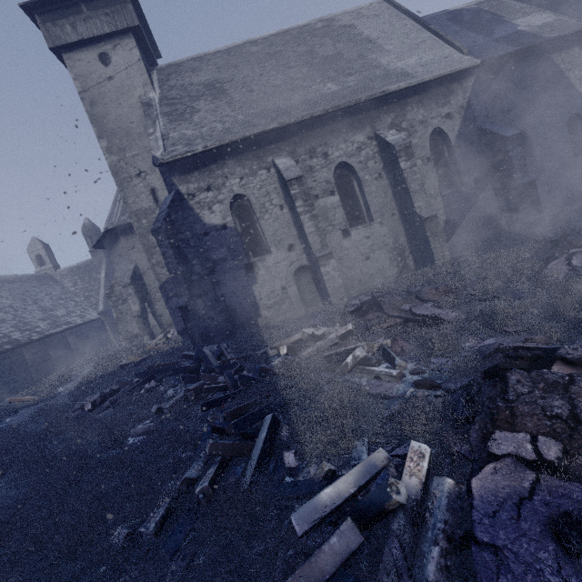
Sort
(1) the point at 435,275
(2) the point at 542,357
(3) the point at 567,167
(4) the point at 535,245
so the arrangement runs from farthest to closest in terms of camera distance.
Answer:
(3) the point at 567,167, (1) the point at 435,275, (4) the point at 535,245, (2) the point at 542,357

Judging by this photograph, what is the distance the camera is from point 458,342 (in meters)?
5.16

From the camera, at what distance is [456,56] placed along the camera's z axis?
39.8 feet

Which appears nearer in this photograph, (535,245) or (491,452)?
(491,452)

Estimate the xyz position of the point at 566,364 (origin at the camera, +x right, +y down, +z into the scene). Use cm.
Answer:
(278, 74, 293)

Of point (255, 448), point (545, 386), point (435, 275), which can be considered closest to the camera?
point (545, 386)

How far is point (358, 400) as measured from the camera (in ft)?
13.9

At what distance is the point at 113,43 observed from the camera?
12.5m

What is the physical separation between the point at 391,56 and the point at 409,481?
1588 centimetres

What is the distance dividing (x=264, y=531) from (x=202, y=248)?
32.6ft

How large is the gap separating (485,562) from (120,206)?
20.3 m

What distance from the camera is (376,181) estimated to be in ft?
39.1

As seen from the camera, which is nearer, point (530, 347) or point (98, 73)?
point (530, 347)

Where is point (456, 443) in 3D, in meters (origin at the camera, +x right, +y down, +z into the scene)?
(1.61, 1.49, 2.85)

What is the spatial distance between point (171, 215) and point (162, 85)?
24.9 feet

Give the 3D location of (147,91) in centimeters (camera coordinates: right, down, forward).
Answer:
(-631, -879, 1281)

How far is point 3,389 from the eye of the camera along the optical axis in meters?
15.2

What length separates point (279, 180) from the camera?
37.3 ft

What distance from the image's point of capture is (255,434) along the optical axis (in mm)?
4473

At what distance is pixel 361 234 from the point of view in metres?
12.0

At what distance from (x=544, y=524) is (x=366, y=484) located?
140cm

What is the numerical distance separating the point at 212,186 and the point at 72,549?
34.3 feet

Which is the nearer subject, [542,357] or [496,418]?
[496,418]
